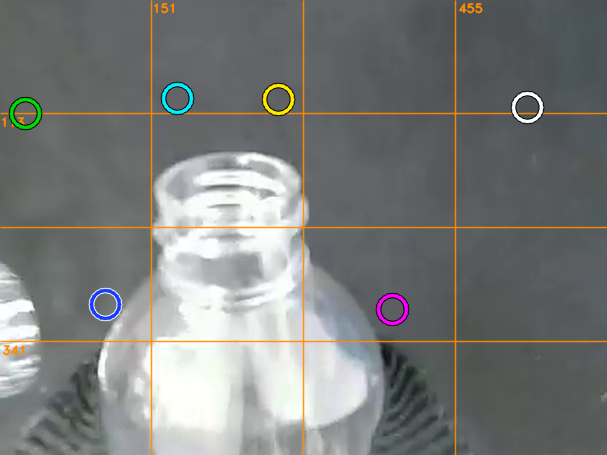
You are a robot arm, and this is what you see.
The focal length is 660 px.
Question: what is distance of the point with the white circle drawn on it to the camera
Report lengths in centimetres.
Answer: Roughly 22.4 centimeters

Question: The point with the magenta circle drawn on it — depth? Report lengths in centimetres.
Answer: Roughly 23.3 centimeters

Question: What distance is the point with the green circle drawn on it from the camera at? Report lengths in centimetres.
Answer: Roughly 20.7 centimeters

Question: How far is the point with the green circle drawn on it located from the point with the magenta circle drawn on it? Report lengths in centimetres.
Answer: Roughly 13.8 centimeters

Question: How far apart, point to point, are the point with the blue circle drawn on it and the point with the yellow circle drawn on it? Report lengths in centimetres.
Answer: Roughly 8.9 centimeters

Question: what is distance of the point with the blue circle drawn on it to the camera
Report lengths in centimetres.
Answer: Roughly 22.1 centimeters

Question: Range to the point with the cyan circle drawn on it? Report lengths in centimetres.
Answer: Roughly 21.0 centimeters

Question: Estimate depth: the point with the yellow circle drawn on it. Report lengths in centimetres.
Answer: Roughly 21.4 centimeters

